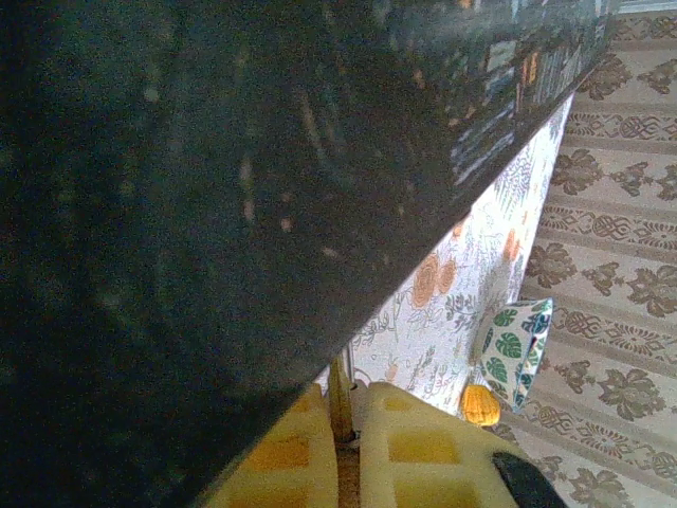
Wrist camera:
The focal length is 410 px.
pixel (450, 356) camera distance (meters) = 0.370
camera-nearest of pixel (365, 441) and pixel (656, 35) = pixel (365, 441)
pixel (621, 167) observed depth (meters) = 0.567
Euclidean distance pixel (656, 35) to pixel (443, 259) (meters) = 0.542
lens-to-pixel (443, 259) distance (meters) = 0.299
farther of pixel (626, 356) and pixel (286, 437) = pixel (626, 356)
